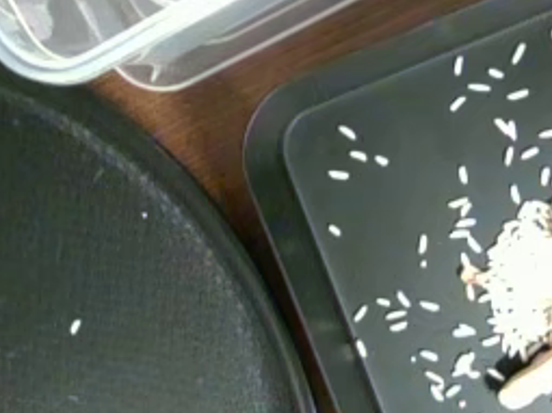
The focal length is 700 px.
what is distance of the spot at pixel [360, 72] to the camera 25 centimeters, roughly.
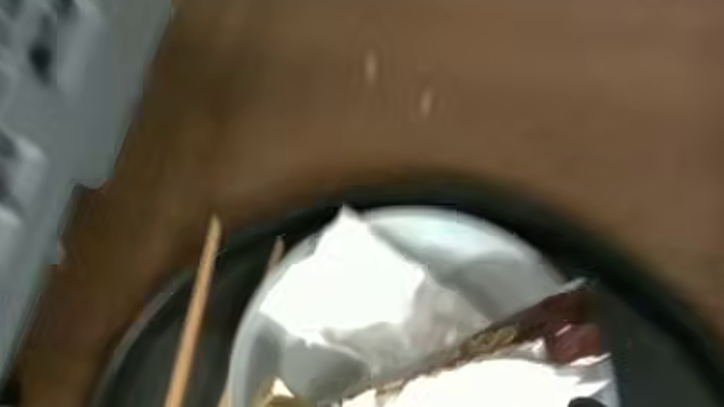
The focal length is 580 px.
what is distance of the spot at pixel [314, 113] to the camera 37 centimeters, roughly.
